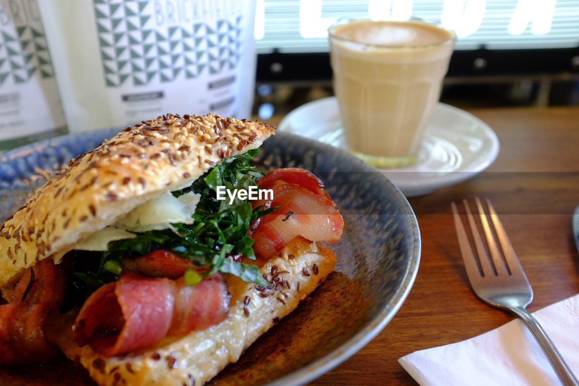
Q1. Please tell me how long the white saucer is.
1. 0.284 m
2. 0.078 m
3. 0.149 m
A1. 3. 0.149 m

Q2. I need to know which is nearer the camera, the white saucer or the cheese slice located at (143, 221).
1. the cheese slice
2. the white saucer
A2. 1. the cheese slice

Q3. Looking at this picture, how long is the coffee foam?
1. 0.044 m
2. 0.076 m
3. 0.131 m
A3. 2. 0.076 m

